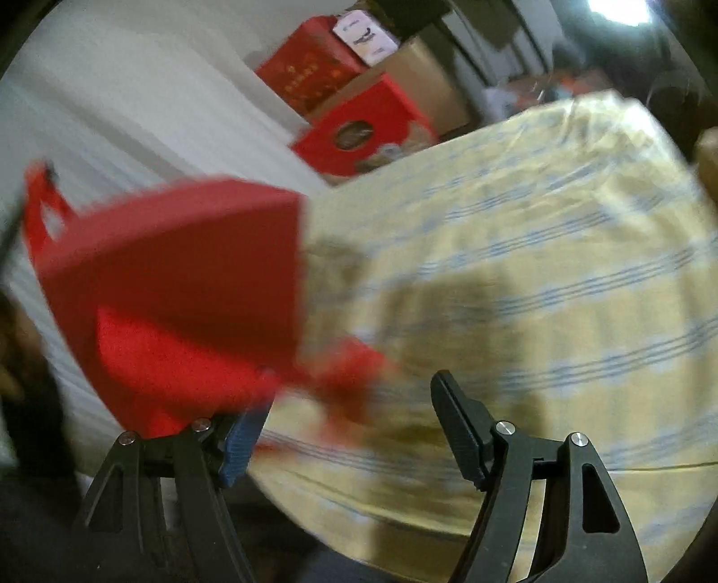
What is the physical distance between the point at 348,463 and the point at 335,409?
0.041 meters

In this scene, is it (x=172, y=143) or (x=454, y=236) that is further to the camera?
(x=172, y=143)

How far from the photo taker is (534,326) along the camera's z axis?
0.115 metres

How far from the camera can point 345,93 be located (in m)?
0.534

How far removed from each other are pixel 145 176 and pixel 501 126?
61.0 centimetres

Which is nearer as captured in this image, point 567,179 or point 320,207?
point 567,179

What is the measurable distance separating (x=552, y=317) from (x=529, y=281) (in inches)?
1.01

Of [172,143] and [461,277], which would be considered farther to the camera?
[172,143]

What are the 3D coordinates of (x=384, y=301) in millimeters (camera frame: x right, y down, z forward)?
(24, 2, 199)

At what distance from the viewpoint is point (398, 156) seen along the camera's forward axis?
63.9cm

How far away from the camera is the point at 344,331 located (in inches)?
8.36

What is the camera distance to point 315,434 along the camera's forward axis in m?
0.176

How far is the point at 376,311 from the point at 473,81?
875 mm

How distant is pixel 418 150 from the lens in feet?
1.990

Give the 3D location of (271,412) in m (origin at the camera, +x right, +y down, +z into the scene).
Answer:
(-0.069, 0.101, 0.221)

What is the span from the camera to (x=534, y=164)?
0.509 feet

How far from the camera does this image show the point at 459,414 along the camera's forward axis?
82mm
